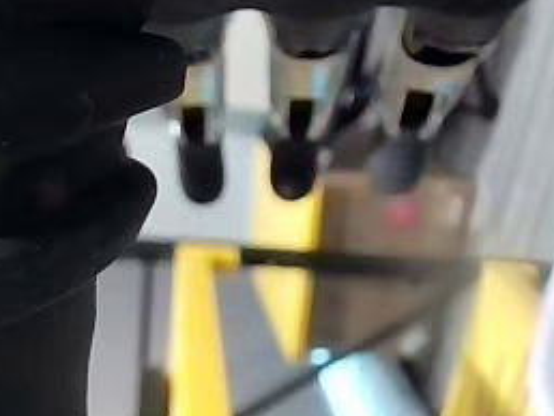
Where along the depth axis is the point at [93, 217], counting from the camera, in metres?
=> Looks like 0.065 metres.
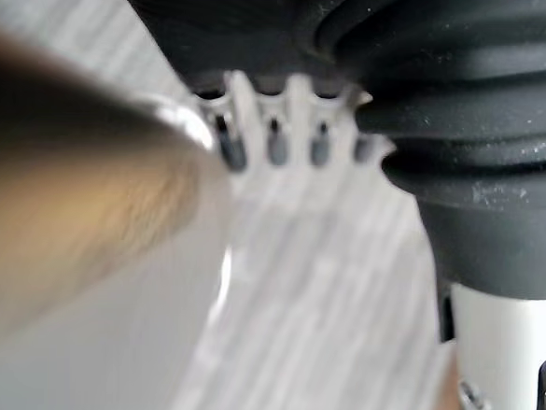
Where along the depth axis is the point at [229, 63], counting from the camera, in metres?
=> Looks like 0.092 metres.
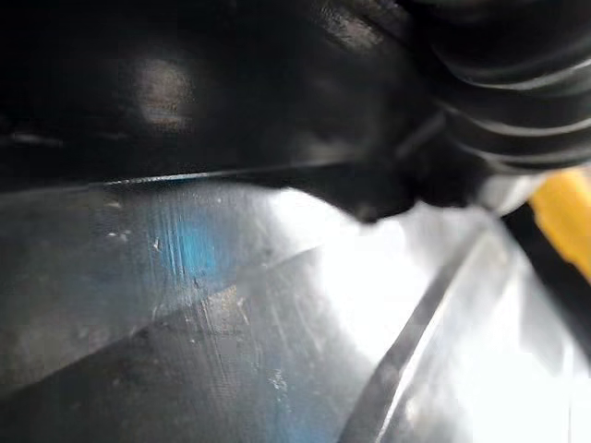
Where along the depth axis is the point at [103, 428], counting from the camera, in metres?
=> Looks like 0.071 metres.
